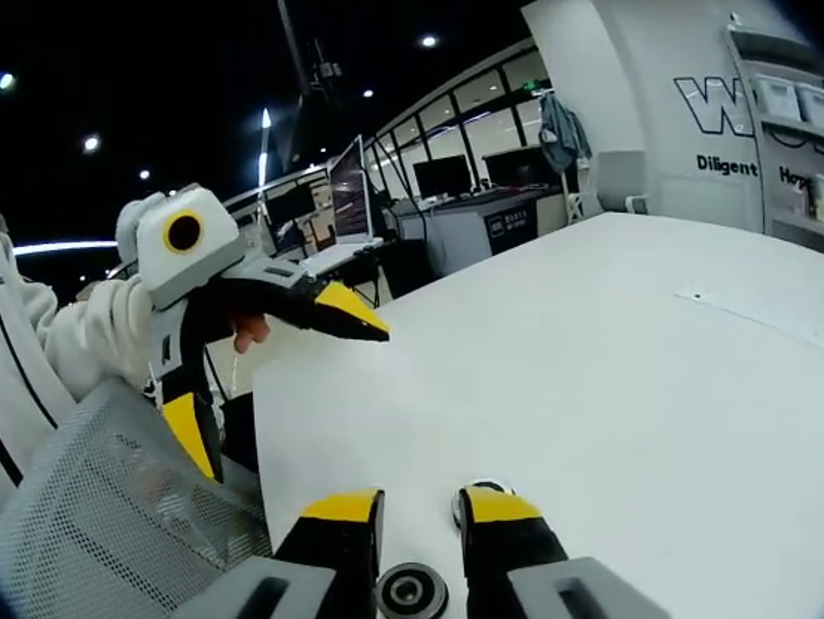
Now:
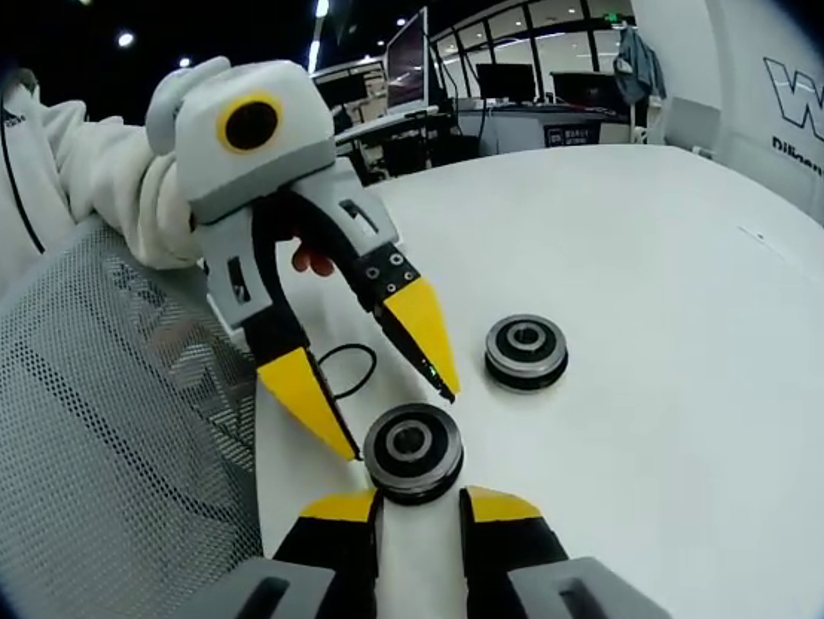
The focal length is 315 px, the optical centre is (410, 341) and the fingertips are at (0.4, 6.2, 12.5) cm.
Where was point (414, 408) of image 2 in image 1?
[406, 567]
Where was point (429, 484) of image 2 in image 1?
out of view
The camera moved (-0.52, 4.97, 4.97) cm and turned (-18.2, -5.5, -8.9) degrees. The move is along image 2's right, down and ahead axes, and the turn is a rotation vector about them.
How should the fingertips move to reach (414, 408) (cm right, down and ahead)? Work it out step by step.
Match in image 1: (406, 567)
Lens distortion: too large to triangulate
Depth by eye ≈ 13.9 cm
Right of the camera = (x - centre x) × depth / focal length = (414 - 410) × 13.9 / 315 = 0.2 cm
Down from the camera = (y - centre y) × depth / focal length = (408 - 341) × 13.9 / 315 = 3.0 cm
Offset = (right, down, depth) - fingertips = (0.2, 3.0, 13.9) - (0.4, 6.2, 12.5) = (-0.2, -3.2, 1.4) cm
Would the fingertips close on that exact spot? no
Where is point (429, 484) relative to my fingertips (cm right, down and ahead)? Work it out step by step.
Match in image 1: out of view, so can't triangulate
Depth by eye ≈ 11.2 cm
Right of the camera ≈ 0.7 cm
Down from the camera ≈ 5.5 cm
Offset = (right, down, depth) - fingertips = (0.7, 5.5, 11.2) - (0.4, 6.2, 12.5) = (0.3, -0.7, -1.3) cm
Would the fingertips close on that exact spot? yes
